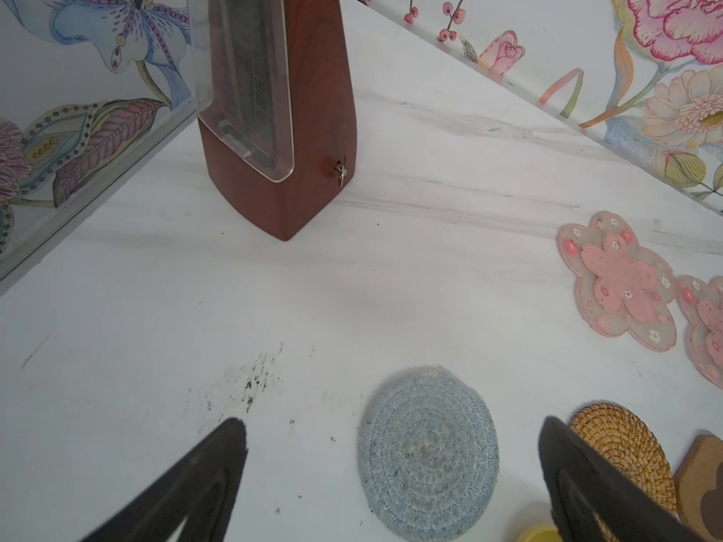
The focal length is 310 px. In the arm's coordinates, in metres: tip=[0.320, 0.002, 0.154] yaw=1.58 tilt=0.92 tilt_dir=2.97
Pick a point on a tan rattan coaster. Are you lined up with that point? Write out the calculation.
Tan rattan coaster: at (612, 430)
Spot straight below the gripper: (345, 425)
Gap right in the image: about 0.231 m
Gap up in the image: about -0.007 m
Image right, in the arm's axes = (cos(yaw), sin(yaw)) = (cos(1.58), sin(1.58)) = (-0.009, 1.000)
Image up, in the arm's axes = (-sin(yaw), cos(yaw)) = (-1.000, -0.009)
Move = gap right * image right + gap up * image up = 0.231 * (-0.009, 1.000) + (-0.007) * (-1.000, -0.009) = (0.005, 0.231) m
Target = tip + move = (0.320, 0.002) + (0.005, 0.231) = (0.325, 0.233) m
Length of the move = sqrt(0.005^2 + 0.231^2) = 0.231 m
Lined up (within 0.02 m)? 0.231 >= 0.02, so no
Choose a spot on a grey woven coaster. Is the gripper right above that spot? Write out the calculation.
Grey woven coaster: at (429, 452)
Spot straight below the gripper: (345, 425)
Gap right in the image: about 0.064 m
Gap up in the image: about -0.019 m
Image right, in the arm's axes = (cos(yaw), sin(yaw)) = (cos(1.58), sin(1.58)) = (-0.009, 1.000)
Image up, in the arm's axes = (-sin(yaw), cos(yaw)) = (-1.000, -0.009)
Move = gap right * image right + gap up * image up = 0.064 * (-0.009, 1.000) + (-0.019) * (-1.000, -0.009) = (0.018, 0.064) m
Target = tip + move = (0.320, 0.002) + (0.018, 0.064) = (0.338, 0.066) m
Length of the move = sqrt(0.018^2 + 0.064^2) = 0.066 m
Lined up (within 0.02 m)? 0.066 >= 0.02, so no
